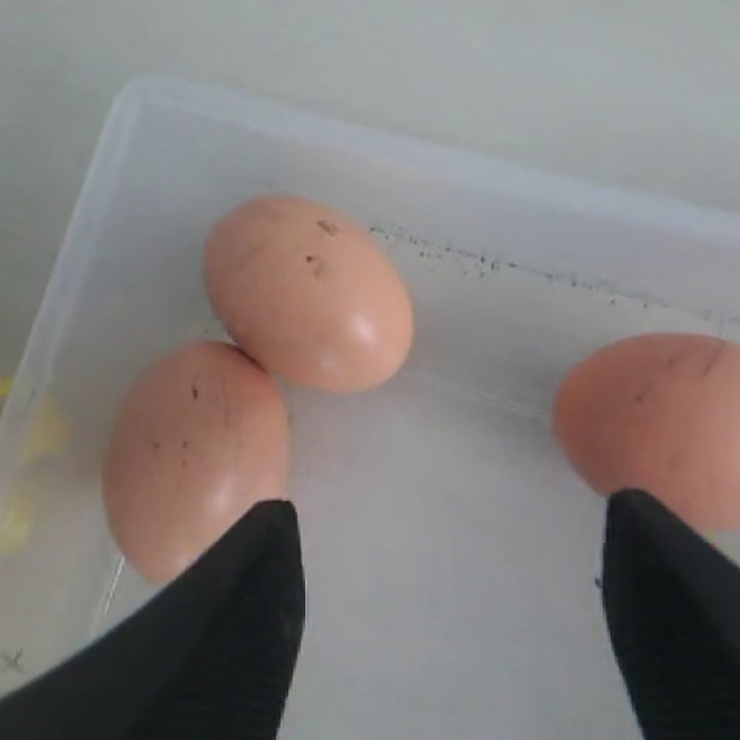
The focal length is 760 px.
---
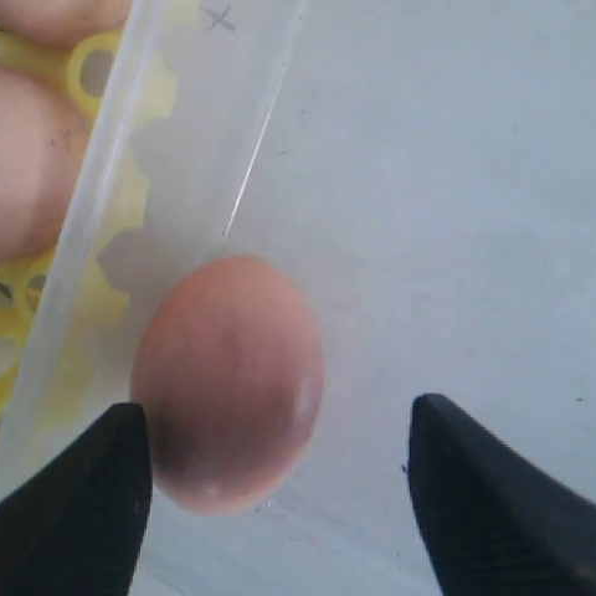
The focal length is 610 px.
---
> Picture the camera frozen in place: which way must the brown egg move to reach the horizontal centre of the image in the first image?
left
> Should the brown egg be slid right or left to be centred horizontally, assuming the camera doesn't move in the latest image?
right
